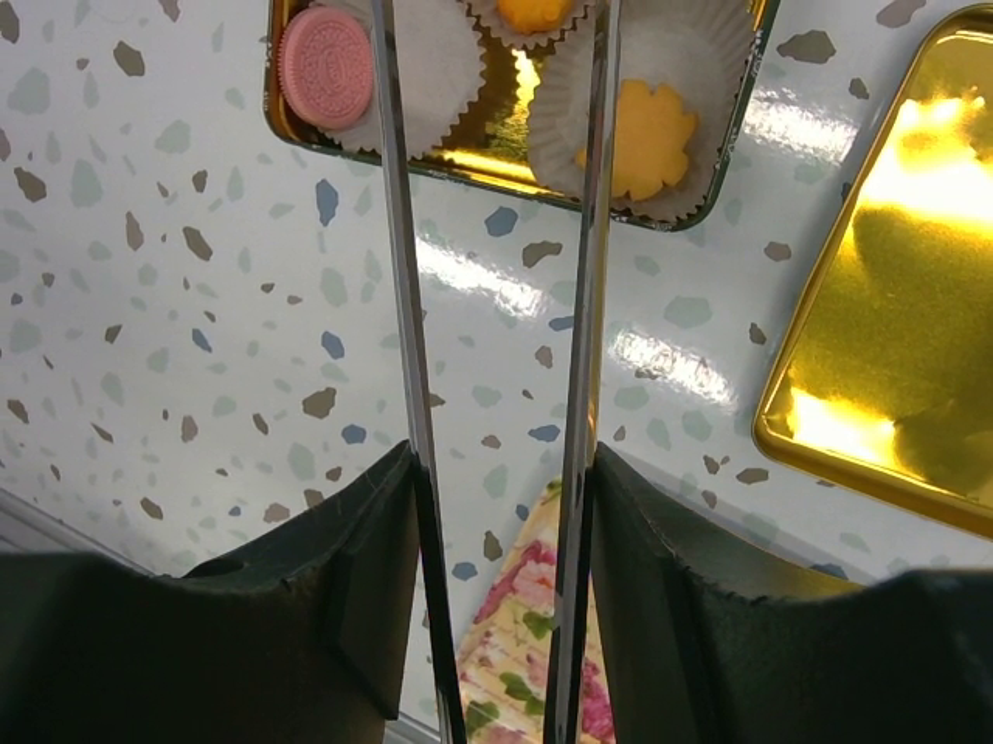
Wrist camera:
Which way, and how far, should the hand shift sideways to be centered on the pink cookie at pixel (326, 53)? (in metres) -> Left: 0.070 metres.
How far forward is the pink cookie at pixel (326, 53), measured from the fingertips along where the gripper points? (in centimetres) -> Approximately 16.6 centimetres.
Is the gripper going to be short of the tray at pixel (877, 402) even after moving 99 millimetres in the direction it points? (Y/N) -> N.
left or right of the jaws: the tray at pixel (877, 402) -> Right.
